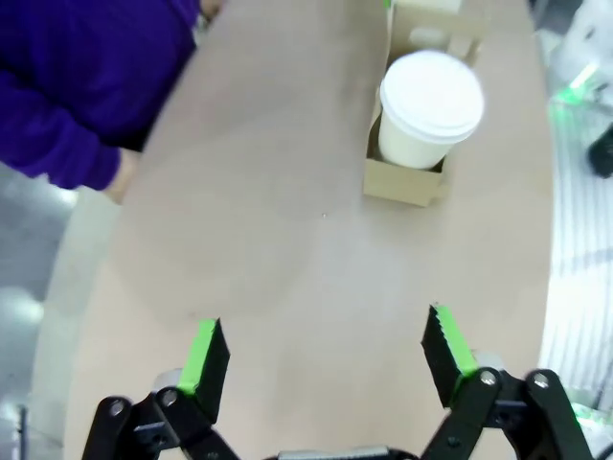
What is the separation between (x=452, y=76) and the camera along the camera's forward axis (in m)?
0.258

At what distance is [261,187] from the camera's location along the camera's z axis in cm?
45.1

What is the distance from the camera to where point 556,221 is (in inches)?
20.43

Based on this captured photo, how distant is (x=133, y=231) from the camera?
0.460 m

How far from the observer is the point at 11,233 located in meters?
1.665

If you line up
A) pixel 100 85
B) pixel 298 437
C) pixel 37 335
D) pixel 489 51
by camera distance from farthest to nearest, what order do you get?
pixel 37 335 > pixel 489 51 > pixel 100 85 > pixel 298 437

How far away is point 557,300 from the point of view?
0.479 m

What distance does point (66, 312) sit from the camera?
1453 mm

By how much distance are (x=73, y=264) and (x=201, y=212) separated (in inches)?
60.32

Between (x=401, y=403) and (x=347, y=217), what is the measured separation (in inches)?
9.11

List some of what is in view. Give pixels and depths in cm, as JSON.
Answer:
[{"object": "carrier", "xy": [403, 179], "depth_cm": 36.4}]

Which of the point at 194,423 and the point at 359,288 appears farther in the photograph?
the point at 359,288

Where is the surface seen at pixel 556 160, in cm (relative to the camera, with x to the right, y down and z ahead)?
(49.5, -14.8, 55.3)

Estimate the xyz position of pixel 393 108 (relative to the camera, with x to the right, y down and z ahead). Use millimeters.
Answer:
(70, -102, 262)

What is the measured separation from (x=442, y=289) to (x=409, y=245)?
0.065m

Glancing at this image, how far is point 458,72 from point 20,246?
92.23 inches

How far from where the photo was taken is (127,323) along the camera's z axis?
42.2 centimetres

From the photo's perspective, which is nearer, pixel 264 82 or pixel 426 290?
pixel 426 290
